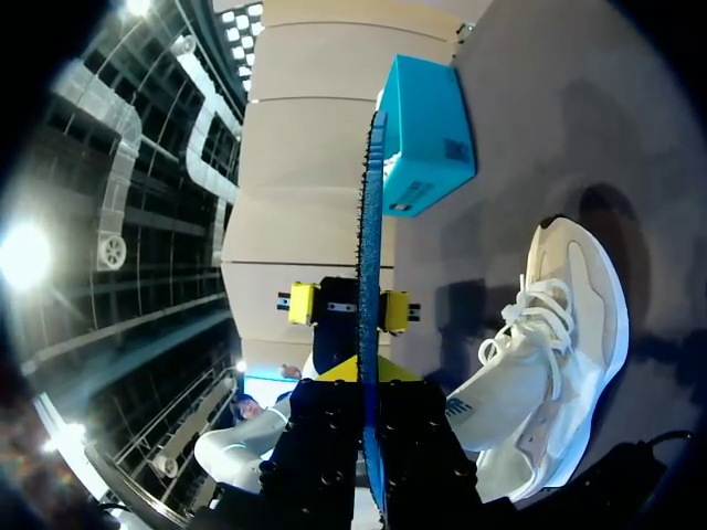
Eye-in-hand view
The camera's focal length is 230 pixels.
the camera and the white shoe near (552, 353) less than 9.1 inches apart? Yes.
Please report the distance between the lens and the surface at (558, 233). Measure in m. It's roughly 0.144 metres from the lens.
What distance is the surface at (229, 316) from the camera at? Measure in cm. About 589.9 centimetres from the camera.
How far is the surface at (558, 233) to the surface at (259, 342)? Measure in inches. Around 86.4 inches, point to point.
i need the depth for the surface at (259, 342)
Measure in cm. About 188.1 centimetres from the camera.
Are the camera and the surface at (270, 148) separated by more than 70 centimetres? Yes.
